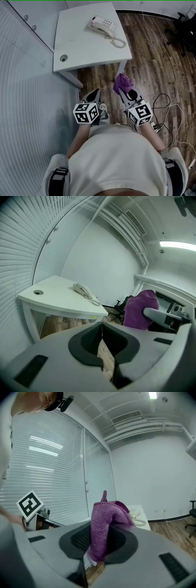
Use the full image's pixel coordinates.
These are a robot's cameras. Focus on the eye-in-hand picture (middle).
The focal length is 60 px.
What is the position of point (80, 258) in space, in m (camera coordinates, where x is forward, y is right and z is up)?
(1.371, -0.473, 0.948)

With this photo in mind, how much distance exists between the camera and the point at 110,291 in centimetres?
228.1

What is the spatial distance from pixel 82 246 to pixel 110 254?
3.042 feet

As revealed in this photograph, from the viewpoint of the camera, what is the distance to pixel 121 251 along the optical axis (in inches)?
68.47

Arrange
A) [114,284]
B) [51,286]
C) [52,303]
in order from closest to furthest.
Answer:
[52,303] < [51,286] < [114,284]

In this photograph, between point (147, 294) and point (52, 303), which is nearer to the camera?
point (147, 294)

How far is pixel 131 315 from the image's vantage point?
0.140 metres

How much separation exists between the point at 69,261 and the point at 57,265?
0.525 m

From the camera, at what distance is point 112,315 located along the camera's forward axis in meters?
2.145

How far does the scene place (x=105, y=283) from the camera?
2.039 metres

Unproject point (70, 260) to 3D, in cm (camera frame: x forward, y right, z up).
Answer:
(128.4, -70.2, 84.4)

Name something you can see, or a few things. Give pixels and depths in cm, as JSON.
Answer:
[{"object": "cloth", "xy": [140, 309], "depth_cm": 13.1}, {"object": "telephone", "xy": [83, 292], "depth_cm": 58.1}]

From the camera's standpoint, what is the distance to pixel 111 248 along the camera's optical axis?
1.580 metres

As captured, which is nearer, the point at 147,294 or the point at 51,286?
the point at 147,294

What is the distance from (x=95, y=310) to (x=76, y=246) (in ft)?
5.303

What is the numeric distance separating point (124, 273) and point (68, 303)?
7.851 ft

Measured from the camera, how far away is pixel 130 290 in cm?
272.7

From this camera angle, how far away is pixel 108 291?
7.366 feet
